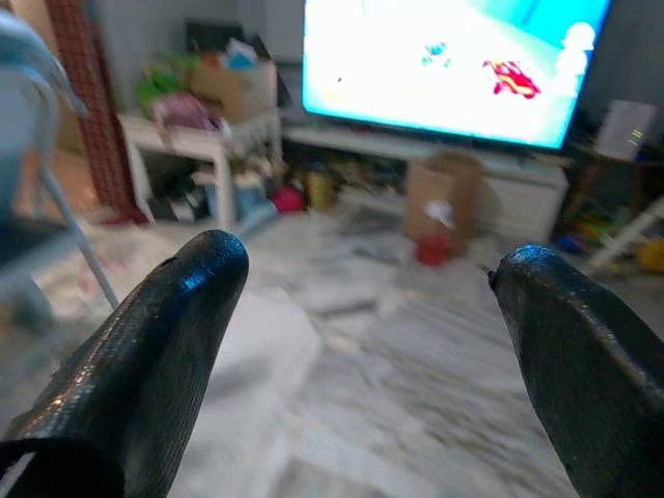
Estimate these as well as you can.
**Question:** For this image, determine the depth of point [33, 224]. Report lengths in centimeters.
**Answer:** Approx. 92.4 cm.

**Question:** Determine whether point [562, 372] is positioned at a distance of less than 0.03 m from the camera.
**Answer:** No.

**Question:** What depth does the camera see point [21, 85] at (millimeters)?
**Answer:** Approx. 742 mm.

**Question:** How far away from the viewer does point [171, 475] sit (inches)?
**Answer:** Approx. 2.9 in.

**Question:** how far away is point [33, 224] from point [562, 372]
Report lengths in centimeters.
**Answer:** Approx. 110.1 cm.

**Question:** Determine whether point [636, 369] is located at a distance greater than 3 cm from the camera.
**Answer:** Yes.

